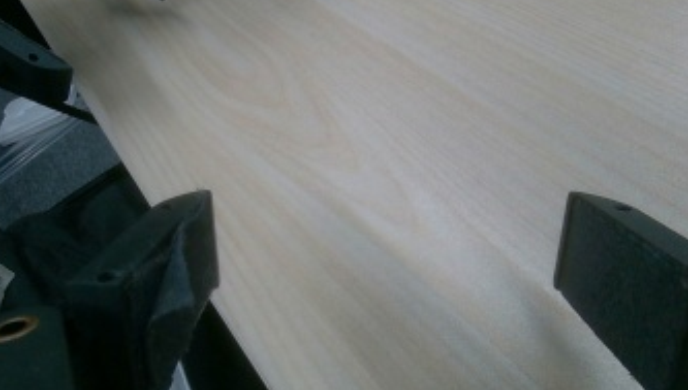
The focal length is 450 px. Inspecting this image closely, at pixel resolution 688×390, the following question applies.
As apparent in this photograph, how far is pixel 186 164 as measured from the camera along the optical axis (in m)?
0.173

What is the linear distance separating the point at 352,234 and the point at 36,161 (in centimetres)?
134.7

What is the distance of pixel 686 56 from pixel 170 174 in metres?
0.182

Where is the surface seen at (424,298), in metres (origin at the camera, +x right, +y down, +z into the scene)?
(0.022, 0.029, 0.125)

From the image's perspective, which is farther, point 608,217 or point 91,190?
point 91,190

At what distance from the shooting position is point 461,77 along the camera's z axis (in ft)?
0.524

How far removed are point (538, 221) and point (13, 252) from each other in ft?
1.013

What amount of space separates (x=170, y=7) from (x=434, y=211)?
0.598 ft

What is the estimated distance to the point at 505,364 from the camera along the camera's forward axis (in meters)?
0.112

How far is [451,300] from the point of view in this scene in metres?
0.123

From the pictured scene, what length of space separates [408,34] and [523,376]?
0.129m

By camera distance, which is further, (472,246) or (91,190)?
(91,190)

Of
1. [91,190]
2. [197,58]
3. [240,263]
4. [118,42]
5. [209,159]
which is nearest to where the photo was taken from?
[240,263]

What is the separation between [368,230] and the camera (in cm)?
14.0

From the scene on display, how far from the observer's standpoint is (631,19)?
153mm

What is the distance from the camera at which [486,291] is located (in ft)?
0.400

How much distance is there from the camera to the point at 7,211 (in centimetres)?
113.5

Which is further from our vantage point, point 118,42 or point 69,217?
point 69,217

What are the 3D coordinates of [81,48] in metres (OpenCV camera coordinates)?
(-0.138, -0.078, 0.234)

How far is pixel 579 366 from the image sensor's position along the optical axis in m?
0.108

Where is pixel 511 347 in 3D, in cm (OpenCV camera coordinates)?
(4.2, 3.9, 11.4)

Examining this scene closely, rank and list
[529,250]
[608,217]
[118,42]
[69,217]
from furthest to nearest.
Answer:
1. [69,217]
2. [118,42]
3. [529,250]
4. [608,217]

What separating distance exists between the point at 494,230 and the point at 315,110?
8.0 centimetres
